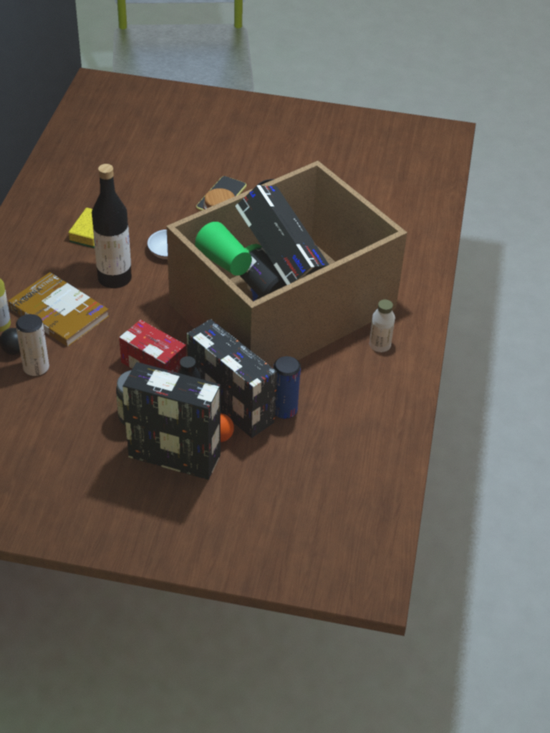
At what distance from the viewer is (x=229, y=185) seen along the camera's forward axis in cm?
291.5

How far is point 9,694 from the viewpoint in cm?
276.5

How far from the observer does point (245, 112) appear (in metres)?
3.15

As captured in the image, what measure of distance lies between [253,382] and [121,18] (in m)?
2.06

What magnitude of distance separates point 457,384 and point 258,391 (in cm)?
134.1

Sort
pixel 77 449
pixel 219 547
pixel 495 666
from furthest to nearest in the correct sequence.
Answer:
1. pixel 495 666
2. pixel 77 449
3. pixel 219 547

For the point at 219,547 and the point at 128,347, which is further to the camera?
the point at 128,347

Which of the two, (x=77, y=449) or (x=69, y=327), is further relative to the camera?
(x=69, y=327)

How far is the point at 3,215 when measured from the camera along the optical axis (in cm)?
282.1

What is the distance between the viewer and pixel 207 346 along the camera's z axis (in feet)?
7.65

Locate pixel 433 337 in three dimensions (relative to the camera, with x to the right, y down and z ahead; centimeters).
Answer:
(34.3, -6.3, 258.4)

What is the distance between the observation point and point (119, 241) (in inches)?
101.07

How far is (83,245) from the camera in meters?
2.75

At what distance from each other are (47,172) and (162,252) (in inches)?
16.48

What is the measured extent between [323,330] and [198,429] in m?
0.45

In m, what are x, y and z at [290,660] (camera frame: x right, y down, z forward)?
(0.037, 0.702, 2.852)

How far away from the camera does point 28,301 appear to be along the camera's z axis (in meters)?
2.59
